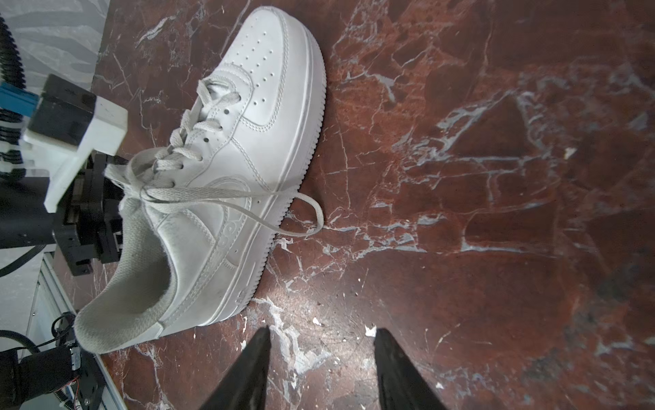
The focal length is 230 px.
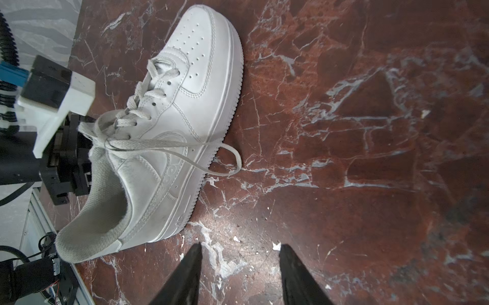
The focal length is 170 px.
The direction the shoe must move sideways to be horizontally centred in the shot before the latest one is right.
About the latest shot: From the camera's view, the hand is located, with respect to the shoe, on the right.
